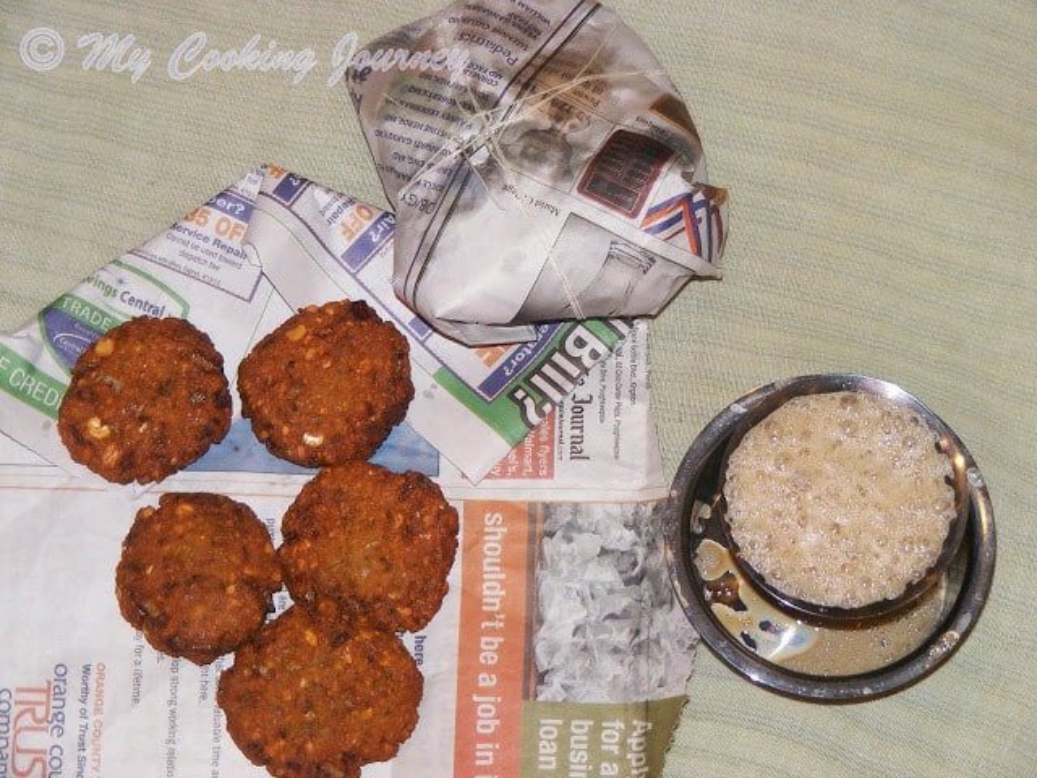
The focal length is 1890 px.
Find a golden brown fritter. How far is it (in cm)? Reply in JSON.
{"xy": [368, 547], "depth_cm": 61.3}
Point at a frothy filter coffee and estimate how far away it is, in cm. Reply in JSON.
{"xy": [840, 498], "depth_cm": 60.9}
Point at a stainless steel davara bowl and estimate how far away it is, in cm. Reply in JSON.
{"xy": [801, 626], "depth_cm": 62.4}
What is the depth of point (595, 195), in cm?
61.4
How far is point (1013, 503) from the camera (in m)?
0.651
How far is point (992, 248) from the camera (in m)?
0.664
